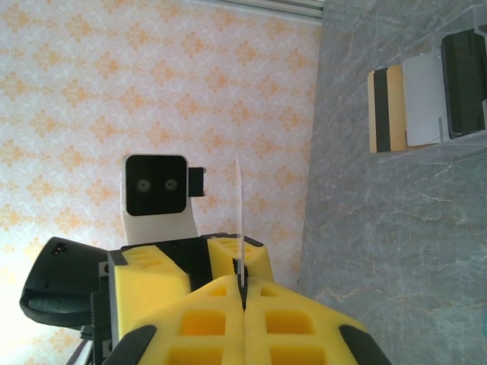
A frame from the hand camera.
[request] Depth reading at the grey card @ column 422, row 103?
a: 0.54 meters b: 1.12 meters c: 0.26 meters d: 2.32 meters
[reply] c
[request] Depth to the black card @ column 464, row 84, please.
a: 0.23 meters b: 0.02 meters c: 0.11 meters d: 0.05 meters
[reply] a
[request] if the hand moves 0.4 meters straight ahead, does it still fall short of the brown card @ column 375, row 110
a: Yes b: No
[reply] b
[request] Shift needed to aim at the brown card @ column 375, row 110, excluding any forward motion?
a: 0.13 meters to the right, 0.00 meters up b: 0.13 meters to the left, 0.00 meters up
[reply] a
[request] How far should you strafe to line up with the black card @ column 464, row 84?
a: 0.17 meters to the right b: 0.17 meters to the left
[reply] a
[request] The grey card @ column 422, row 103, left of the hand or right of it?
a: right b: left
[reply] a
